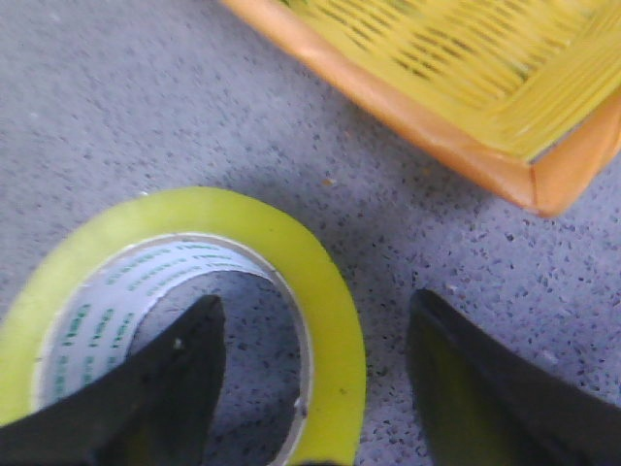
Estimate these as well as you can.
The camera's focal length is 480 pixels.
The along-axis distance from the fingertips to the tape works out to 3.0 centimeters.
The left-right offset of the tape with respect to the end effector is 7.3 centimeters to the left.
